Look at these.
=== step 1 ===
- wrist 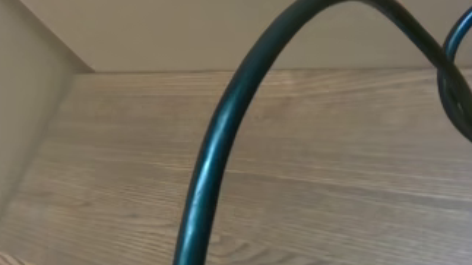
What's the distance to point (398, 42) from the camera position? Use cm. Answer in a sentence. Point (398, 42) appears at a camera distance of 56.7 centimetres.
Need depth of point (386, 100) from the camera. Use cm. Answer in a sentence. In this image, the depth of point (386, 100) is roughly 59.0 centimetres.
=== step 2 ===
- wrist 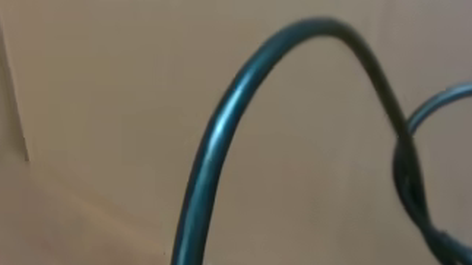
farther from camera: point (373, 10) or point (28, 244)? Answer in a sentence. Between point (373, 10) and point (28, 244), the greater distance from the camera belongs to point (28, 244).
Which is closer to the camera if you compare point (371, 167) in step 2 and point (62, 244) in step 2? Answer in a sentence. Depth-wise, of point (371, 167) in step 2 and point (62, 244) in step 2, the nearer is point (371, 167) in step 2.
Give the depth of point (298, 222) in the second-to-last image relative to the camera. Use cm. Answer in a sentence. Point (298, 222) in the second-to-last image appears at a camera distance of 56.2 centimetres.
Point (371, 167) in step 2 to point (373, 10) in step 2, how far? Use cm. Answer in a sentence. A string stretched from point (371, 167) in step 2 to point (373, 10) in step 2 would measure 18.2 centimetres.
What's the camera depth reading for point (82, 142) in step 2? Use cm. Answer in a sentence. Point (82, 142) in step 2 appears at a camera distance of 88.3 centimetres.
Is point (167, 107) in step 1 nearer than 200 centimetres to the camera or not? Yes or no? Yes
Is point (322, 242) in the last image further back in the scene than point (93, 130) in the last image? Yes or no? No
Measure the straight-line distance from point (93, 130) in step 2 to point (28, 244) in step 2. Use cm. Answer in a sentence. distance from point (93, 130) in step 2 to point (28, 244) in step 2 is roughly 23.0 centimetres
